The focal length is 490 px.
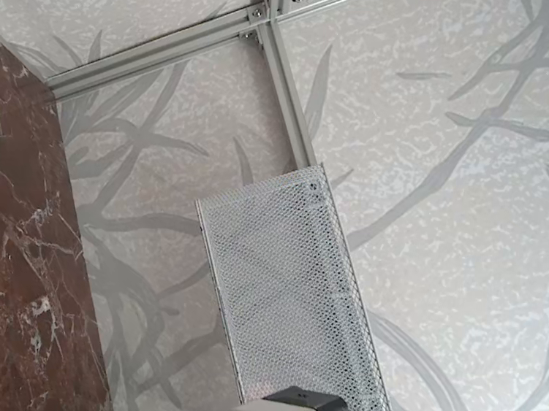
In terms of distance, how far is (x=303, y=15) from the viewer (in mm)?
850

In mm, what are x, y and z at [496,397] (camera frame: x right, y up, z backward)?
(289, -251, -780)

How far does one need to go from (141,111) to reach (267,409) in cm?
69.1

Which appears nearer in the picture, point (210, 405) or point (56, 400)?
point (56, 400)

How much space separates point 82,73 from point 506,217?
0.676 metres

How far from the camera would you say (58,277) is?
0.601 meters

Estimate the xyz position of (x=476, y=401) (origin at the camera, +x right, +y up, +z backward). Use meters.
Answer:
(0.265, -0.257, -0.778)

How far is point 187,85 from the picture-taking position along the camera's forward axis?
82.5 cm

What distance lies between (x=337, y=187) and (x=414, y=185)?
10.8 cm

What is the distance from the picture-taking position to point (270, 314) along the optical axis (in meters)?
0.739

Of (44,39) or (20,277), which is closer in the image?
(20,277)

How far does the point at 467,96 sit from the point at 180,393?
60.1 centimetres

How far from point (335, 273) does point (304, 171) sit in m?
0.142

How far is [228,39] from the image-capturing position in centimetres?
83.3

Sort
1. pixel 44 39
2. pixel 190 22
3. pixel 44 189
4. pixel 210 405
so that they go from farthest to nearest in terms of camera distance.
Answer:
pixel 190 22, pixel 210 405, pixel 44 39, pixel 44 189

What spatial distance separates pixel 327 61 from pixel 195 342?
0.466m

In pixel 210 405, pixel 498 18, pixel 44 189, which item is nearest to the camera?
pixel 44 189

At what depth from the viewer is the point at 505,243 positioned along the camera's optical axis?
814mm

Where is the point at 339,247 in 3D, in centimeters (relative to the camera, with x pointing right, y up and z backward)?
(8.2, -5.7, -74.8)

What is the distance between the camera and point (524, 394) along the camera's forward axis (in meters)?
0.782

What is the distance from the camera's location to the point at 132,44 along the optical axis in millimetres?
799

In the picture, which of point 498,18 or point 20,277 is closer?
point 20,277

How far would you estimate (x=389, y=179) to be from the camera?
2.689 feet
